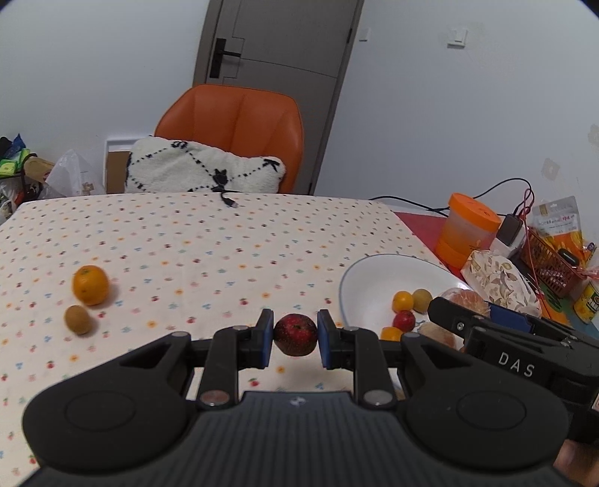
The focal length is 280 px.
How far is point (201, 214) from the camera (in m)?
0.364
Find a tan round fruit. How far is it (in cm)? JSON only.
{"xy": [78, 320], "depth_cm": 16.6}
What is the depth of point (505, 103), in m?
0.598
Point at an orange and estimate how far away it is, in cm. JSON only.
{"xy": [90, 281], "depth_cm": 18.9}
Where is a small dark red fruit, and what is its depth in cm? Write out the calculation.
Pixel: (296, 333)
Opposite edges: (295, 313), (295, 356)
Span in pixels = 356 - 313 = 43 px
True span ≈ 2.2 cm
Depth = focal length · true span / span in pixels = 280 · 2.2 / 43 = 14.3 cm
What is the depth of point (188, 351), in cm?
8.9
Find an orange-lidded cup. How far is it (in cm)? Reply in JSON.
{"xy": [471, 225], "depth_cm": 36.3}
